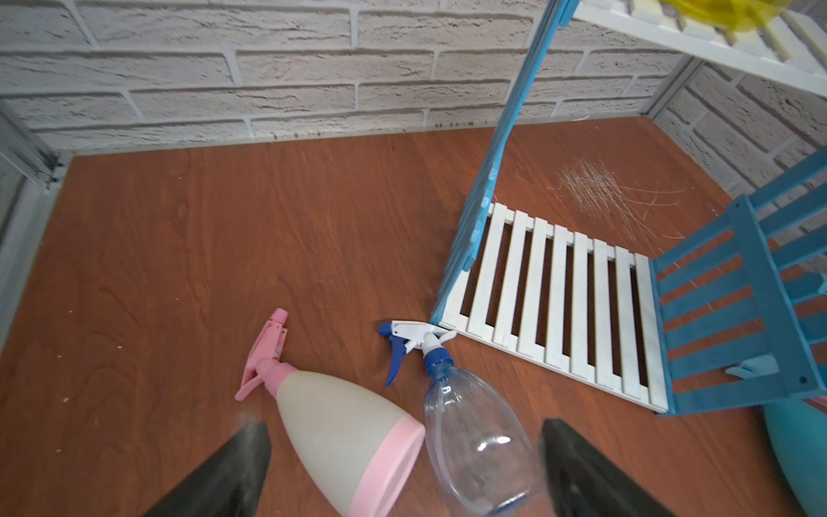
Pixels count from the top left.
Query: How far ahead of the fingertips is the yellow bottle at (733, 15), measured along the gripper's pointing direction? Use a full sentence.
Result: Moving straight along its axis, the tool tip reaches the level of the yellow bottle at (733, 15) after 0.159 metres.
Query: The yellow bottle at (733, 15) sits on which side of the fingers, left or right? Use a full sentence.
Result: Relative to the end effector, the yellow bottle at (733, 15) falls on the right.
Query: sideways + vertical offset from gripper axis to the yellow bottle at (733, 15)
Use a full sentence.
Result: To center the yellow bottle at (733, 15) on the tool axis, the gripper moves 0.198 metres to the right and 0.136 metres up.
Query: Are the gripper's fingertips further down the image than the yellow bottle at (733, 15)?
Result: Yes.
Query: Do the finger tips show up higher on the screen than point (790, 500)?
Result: Yes.
